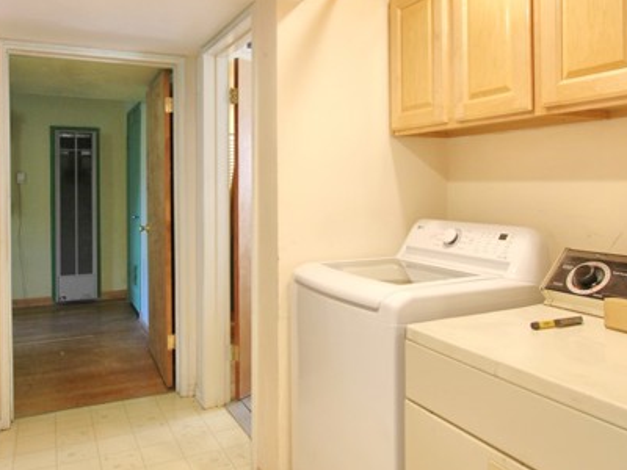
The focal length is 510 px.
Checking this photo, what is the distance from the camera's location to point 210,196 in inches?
113

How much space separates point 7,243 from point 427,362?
2.33 metres

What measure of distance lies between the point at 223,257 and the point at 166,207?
533 mm

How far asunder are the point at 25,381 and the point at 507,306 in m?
3.03

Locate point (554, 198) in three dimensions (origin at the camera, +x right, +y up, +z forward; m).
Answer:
(0.83, 0.13, 1.81)

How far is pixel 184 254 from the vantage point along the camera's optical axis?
309 cm

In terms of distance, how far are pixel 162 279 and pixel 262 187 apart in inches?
59.9

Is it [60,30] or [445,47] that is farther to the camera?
[60,30]

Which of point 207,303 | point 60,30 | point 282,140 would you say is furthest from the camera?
point 207,303

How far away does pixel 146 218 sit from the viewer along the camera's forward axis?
4047mm

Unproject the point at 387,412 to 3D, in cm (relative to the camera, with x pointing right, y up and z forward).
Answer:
(20, -48, 147)

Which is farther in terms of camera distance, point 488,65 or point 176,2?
point 176,2

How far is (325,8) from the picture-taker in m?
1.94

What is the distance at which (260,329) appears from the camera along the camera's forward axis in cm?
220

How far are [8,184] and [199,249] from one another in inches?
41.8

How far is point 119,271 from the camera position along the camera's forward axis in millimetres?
5425

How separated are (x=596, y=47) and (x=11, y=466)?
9.20ft

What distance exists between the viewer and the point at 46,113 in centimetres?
493

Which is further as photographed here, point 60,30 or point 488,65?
point 60,30

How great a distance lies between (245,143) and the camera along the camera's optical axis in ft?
9.72

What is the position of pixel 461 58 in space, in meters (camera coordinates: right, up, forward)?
(0.50, 0.60, 1.71)

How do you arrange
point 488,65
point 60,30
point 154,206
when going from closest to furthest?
point 488,65 → point 60,30 → point 154,206

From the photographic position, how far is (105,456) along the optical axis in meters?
2.48
